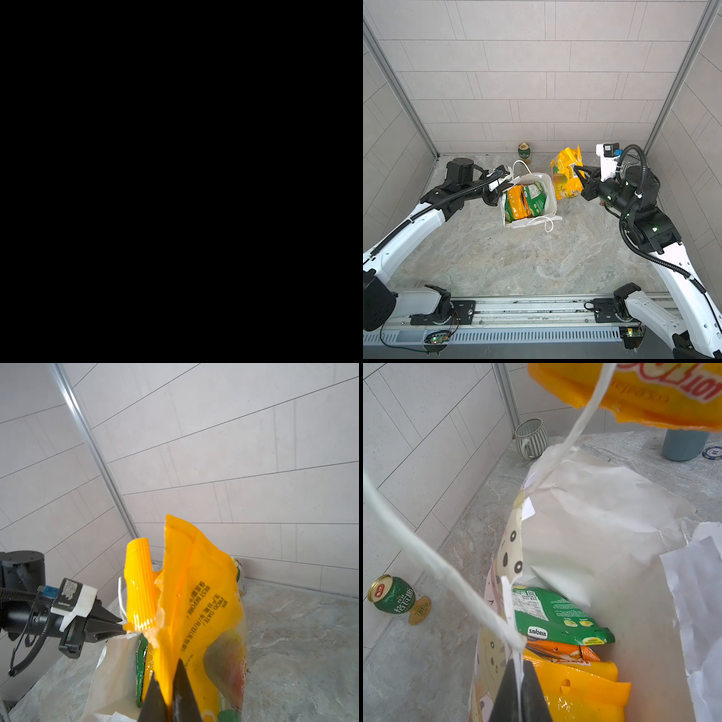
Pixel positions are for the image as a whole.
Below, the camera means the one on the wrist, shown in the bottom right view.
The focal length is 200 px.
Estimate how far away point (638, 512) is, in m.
0.187
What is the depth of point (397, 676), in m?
0.399
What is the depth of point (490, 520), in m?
0.553
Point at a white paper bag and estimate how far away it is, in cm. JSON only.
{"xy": [596, 512], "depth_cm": 19.9}
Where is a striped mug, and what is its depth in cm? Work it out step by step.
Location: (531, 439)
Edge pixels: (515, 444), (547, 434)
Size in the image = sqrt((547 - 515)**2 + (444 - 434)**2) = 34 px
Actual size ~ 9.9 cm
Distance from the camera = focal length * actual size / size in the image = 200 * 9.9 / 34 = 58.2 cm
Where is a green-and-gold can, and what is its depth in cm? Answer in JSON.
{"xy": [392, 595], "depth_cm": 37.1}
